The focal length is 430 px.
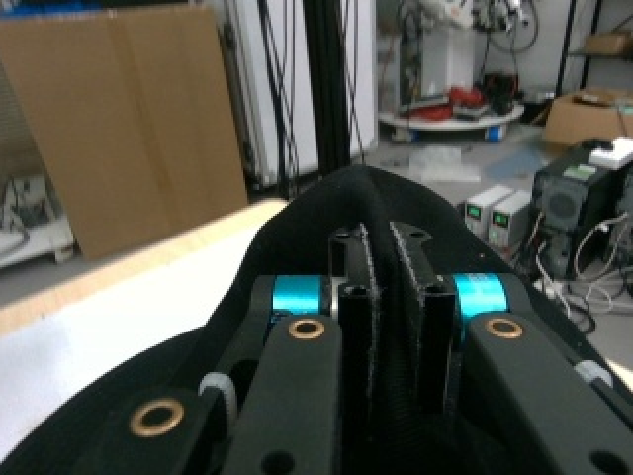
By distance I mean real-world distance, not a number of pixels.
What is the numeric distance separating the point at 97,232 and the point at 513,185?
185.9 cm

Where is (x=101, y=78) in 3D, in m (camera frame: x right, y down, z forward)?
(-0.756, -0.563, 1.539)

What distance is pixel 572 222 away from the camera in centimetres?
126.9

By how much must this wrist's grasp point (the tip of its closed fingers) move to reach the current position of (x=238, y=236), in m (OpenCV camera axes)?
(-0.109, -0.008, 0.426)

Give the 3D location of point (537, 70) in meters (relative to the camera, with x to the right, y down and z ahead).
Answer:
(1.498, -1.136, 2.846)

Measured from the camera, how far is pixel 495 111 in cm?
258.7

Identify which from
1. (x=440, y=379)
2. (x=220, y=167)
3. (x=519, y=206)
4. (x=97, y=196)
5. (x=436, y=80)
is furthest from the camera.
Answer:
(x=436, y=80)

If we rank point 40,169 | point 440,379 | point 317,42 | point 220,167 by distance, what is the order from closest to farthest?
point 440,379, point 317,42, point 220,167, point 40,169

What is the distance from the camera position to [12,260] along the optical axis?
1803mm

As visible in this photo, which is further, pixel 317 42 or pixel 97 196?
pixel 97 196

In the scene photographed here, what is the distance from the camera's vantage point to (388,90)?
2.78m

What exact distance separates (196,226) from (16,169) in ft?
3.04

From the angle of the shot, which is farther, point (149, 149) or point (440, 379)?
point (149, 149)

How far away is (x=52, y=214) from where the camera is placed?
6.481 ft

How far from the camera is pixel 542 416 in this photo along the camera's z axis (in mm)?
51

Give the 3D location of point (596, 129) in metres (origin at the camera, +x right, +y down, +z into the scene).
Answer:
(1.356, -0.523, 2.018)

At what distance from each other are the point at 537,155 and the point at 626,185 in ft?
3.67

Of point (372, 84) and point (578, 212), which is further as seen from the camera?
point (372, 84)

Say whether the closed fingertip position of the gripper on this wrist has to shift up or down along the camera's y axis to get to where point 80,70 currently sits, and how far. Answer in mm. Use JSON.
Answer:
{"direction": "up", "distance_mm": 581}

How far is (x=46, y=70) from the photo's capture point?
1.45m

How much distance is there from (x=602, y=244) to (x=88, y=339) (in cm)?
150.3

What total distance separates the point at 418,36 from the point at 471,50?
356 mm

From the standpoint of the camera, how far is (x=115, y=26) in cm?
150.8

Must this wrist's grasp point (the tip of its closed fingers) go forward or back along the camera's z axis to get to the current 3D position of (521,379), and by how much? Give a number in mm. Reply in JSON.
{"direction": "back", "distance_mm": 55}

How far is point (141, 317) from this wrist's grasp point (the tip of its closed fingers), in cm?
35.9

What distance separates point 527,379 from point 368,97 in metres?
2.28

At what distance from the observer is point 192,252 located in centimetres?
54.1
